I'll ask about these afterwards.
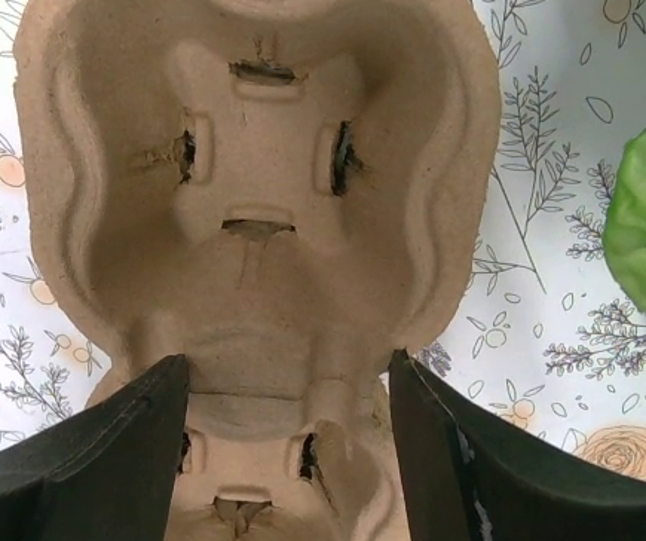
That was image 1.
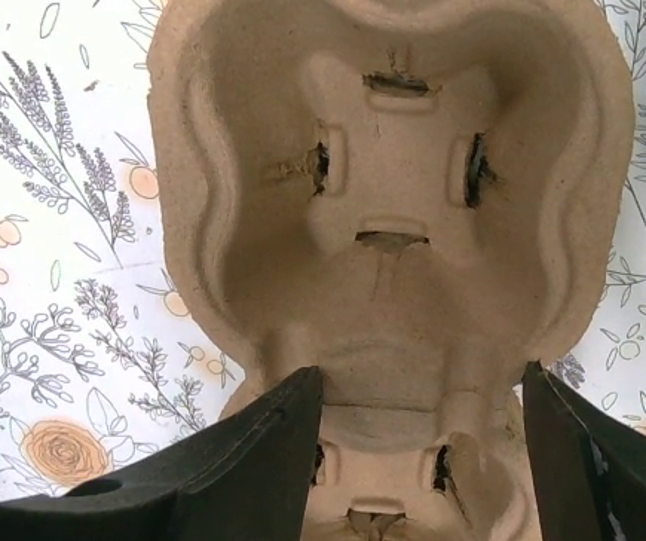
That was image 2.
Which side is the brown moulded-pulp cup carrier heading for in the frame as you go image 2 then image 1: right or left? left
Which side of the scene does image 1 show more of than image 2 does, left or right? right
